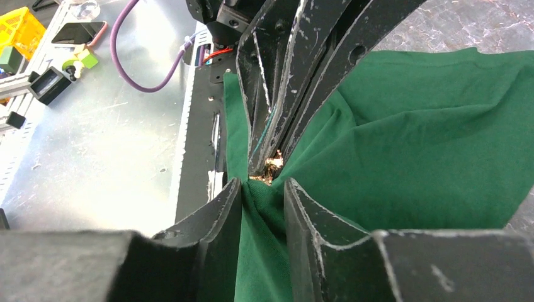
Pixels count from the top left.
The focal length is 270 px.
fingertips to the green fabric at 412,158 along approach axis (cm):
9.7
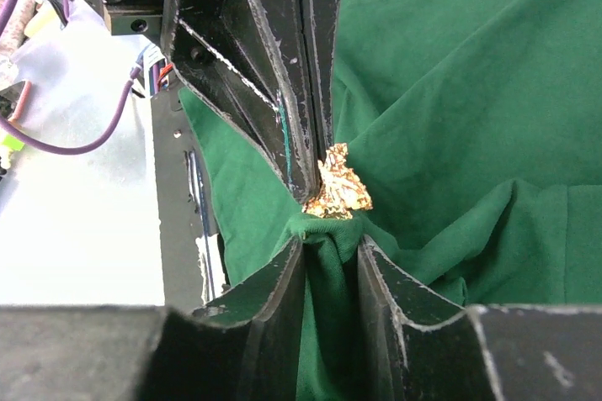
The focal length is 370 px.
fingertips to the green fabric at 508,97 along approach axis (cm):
12.8
